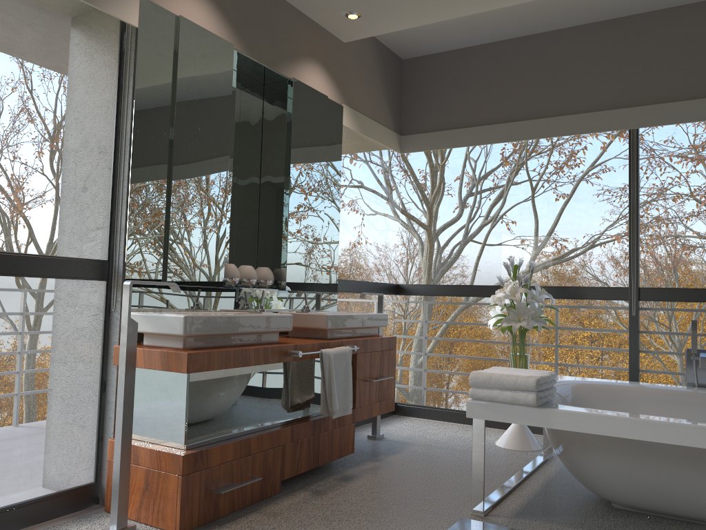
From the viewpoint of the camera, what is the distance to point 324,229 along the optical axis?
414cm

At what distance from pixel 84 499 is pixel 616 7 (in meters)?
4.36

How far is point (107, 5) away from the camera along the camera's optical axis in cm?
268

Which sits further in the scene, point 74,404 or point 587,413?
point 74,404

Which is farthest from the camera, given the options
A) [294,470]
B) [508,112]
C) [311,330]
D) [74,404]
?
[74,404]

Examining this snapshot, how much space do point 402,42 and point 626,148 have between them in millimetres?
2880

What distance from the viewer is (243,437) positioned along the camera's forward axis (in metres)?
2.74

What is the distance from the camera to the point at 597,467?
275cm

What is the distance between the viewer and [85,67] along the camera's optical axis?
22.5 ft

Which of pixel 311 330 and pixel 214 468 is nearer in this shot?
pixel 214 468

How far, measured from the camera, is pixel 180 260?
300 cm

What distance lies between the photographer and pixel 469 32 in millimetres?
4674

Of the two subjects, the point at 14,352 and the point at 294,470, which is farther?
the point at 14,352

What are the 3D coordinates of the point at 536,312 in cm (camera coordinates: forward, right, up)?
(405, 121, -35)

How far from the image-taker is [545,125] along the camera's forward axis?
14.9ft

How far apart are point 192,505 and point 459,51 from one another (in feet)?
13.0

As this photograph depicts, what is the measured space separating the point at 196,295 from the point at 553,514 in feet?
6.53

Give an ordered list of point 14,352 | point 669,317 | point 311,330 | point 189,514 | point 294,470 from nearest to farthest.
1. point 189,514
2. point 294,470
3. point 311,330
4. point 14,352
5. point 669,317

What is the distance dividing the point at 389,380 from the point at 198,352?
1.72 metres

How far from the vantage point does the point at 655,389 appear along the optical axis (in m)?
3.43

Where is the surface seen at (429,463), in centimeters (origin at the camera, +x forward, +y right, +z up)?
(357, 44, -119)

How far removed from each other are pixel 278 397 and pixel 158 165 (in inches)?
49.7

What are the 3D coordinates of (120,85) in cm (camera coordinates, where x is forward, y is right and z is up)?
(282, -107, 80)
